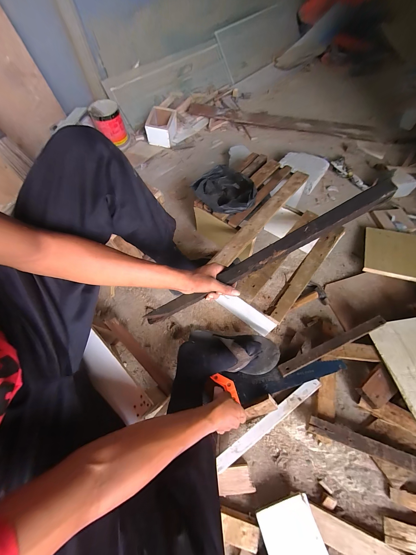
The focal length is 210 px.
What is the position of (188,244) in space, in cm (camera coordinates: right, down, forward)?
(-8.0, -13.2, 85.5)

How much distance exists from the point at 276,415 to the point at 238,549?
0.28 m

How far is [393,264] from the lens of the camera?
730mm

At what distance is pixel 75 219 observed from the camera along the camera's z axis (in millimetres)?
382

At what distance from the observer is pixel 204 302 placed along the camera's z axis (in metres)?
0.73

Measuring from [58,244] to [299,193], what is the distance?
0.82m

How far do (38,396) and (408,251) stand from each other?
1079mm

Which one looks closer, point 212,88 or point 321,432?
point 321,432

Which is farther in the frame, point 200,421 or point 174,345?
point 174,345

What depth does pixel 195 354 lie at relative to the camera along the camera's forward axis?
574mm

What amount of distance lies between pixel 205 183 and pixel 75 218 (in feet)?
1.42

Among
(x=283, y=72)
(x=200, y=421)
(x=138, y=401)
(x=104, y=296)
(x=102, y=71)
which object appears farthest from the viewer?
(x=283, y=72)

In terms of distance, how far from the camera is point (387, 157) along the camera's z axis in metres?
1.09

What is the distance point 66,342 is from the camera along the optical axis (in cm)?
36.4

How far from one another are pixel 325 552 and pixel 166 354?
1.841 ft

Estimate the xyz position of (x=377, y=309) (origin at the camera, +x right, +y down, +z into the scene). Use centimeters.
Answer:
(54.5, 10.4, 67.7)

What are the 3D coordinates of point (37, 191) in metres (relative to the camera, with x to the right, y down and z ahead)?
(-0.282, -0.141, 0.348)

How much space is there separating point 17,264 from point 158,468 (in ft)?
1.23

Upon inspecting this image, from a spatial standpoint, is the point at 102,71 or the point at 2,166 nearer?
the point at 2,166

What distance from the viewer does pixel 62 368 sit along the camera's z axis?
34.9 centimetres

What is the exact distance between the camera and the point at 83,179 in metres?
0.36

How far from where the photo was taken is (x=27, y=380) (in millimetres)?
310

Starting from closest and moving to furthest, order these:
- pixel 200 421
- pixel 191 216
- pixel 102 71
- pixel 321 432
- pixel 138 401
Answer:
pixel 200 421 → pixel 138 401 → pixel 321 432 → pixel 191 216 → pixel 102 71
